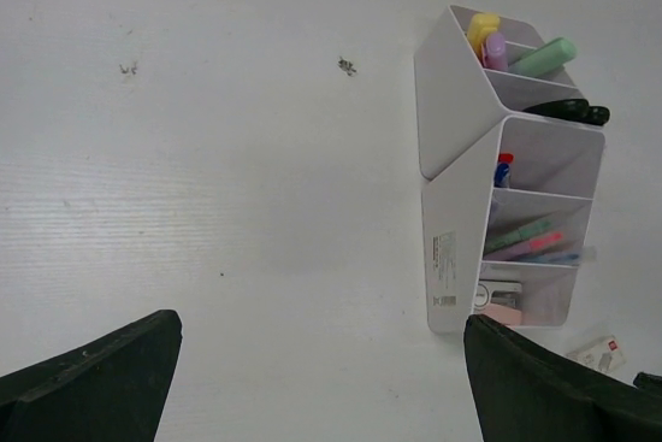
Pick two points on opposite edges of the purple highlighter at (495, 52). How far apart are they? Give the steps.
Actual size ≈ 2.7 cm
Edge pixels: (495, 33), (495, 69)
Size in pixels = 69 - 33 = 36 px
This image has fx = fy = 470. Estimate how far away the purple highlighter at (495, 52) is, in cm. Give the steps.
Depth = focal length · actual size / size in pixels = 470 · 2.7 / 36 = 35.2 cm
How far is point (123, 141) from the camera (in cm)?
38.1
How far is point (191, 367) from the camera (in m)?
0.361
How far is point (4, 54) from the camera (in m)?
0.368
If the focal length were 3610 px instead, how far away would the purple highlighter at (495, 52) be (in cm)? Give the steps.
Depth = focal length · actual size / size in pixels = 3610 · 2.7 / 36 = 270.8 cm
